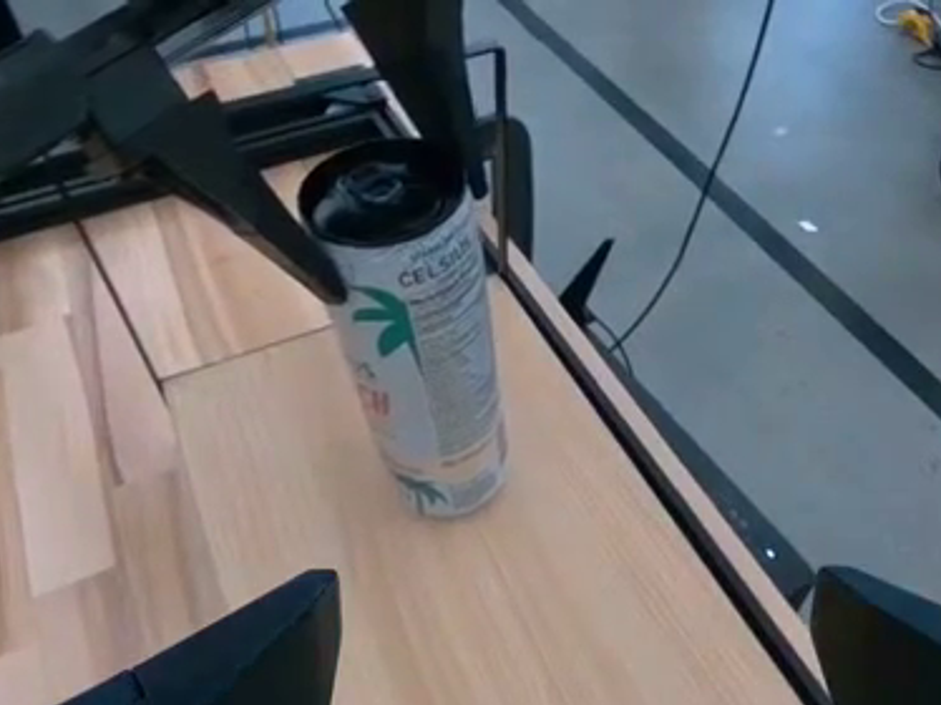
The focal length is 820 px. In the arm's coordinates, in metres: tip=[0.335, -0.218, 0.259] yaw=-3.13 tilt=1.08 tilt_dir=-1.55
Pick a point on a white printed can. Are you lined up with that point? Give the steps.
White printed can: pixel (383, 200)
Going straight down, the gripper lands: below the picture
Offset right in the picture ≈ -0.052 m
Offset up in the picture ≈ 0.173 m
Picture right, in the arm's axes = (cos(yaw), sin(yaw)) = (cos(-3.13), sin(-3.13)) = (-1.000, -0.012)
Picture up, in the arm's axes = (-sin(yaw), cos(yaw)) = (0.012, -1.000)
Move = offset right × picture right + offset up × picture up = -0.052 × (-1.000, -0.012) + 0.173 × (0.012, -1.000) = (0.054, -0.172) m
New position = tip + move = (0.335, -0.218) + (0.054, -0.172) = (0.389, -0.390) m
Length of the move = √(0.054² + (-0.172)²) = 0.180 m
Lined up (within 0.02 m)? 0.180 ≥ 0.02, so no
